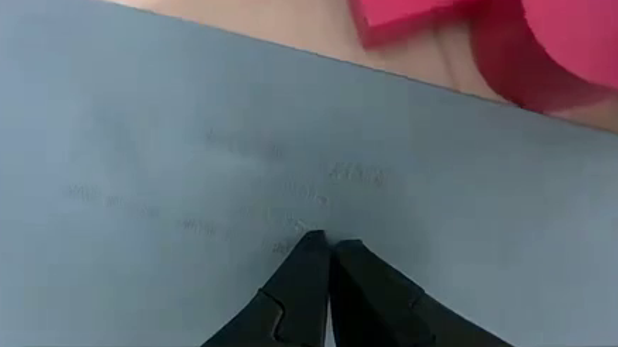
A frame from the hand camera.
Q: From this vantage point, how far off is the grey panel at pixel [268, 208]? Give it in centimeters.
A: 11.1 centimeters
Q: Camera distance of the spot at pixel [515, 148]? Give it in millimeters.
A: 110 millimeters
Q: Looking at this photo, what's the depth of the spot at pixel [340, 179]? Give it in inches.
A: 4.3 inches
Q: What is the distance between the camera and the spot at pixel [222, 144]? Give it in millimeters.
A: 115 millimeters
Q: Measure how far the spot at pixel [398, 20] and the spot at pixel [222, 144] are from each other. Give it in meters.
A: 0.051 meters
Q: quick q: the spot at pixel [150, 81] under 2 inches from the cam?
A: nope
